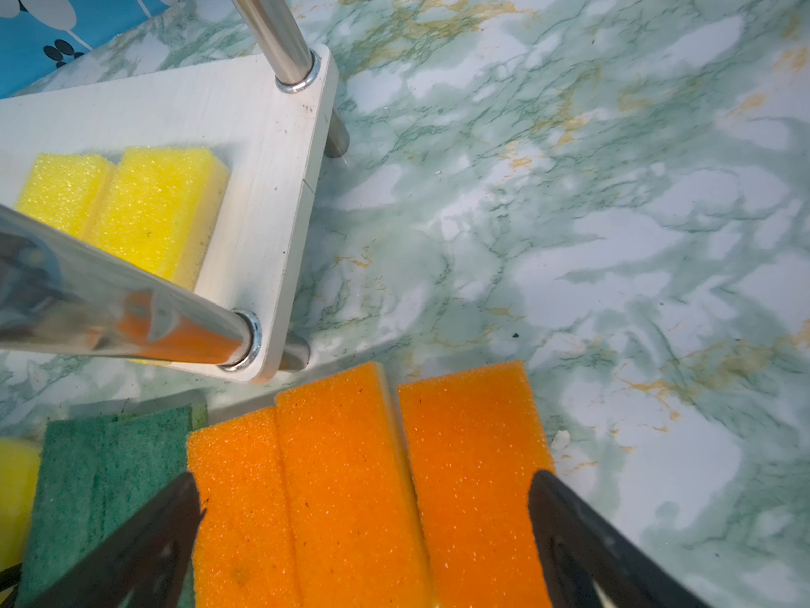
The gripper won't move. Which way, right or left in this image, does the green sponge @ x=111, y=461 have to travel to get in line with it?
Right.
in this photo, which way does the green sponge @ x=111, y=461 have to slide to end up at the orange sponge @ x=360, y=554: right or left?
Right.
Up or down: where is the orange sponge @ x=360, y=554 in the image relative to the green sponge @ x=111, y=461?
Down.
